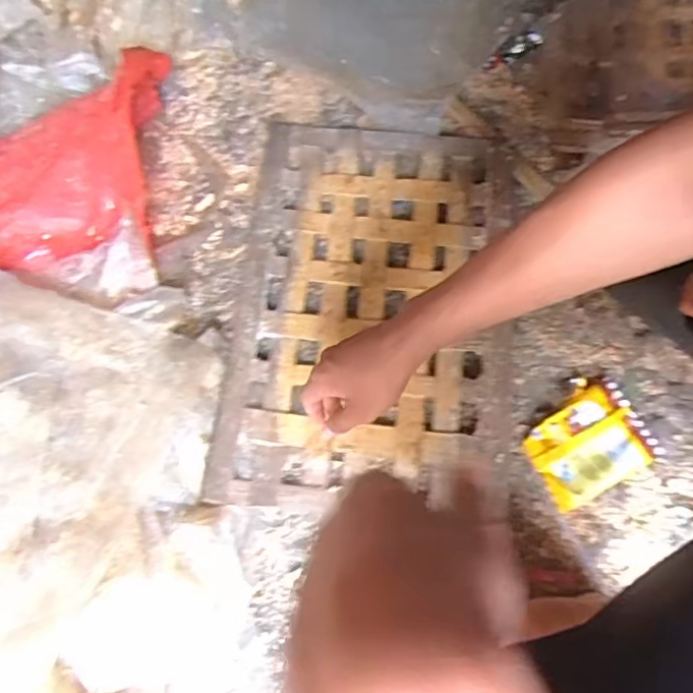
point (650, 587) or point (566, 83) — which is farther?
point (566, 83)

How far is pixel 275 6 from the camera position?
2.909 ft

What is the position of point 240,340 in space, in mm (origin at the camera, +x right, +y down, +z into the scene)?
(-126, -7, 709)

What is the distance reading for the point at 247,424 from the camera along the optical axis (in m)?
0.678

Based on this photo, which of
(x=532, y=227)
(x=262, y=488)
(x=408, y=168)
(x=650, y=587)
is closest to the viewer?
(x=650, y=587)

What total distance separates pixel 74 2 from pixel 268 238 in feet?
1.401

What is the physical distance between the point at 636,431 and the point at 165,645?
55.7 cm

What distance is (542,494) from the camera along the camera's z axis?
0.672 metres

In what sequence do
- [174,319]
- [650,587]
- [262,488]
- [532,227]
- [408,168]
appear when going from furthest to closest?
[408,168] > [174,319] > [262,488] > [532,227] > [650,587]

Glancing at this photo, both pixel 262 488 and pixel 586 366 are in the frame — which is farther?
pixel 586 366

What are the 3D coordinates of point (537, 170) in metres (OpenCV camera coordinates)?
(0.264, -0.243, 0.823)

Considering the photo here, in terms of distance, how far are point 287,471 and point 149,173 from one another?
1.536ft

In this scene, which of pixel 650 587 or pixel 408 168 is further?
pixel 408 168

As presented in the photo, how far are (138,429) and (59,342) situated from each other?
151 millimetres

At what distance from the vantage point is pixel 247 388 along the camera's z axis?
0.692 metres

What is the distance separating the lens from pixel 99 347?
0.688 m

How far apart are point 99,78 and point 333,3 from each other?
36.1 cm

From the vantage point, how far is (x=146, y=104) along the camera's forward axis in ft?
2.756

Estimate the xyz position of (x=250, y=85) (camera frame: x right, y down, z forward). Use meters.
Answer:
(-0.140, -0.382, 0.875)

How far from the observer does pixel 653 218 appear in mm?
334

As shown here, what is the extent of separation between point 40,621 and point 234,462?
23.4 centimetres

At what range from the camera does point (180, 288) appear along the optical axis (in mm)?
754

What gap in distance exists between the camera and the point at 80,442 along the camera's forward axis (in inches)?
25.10
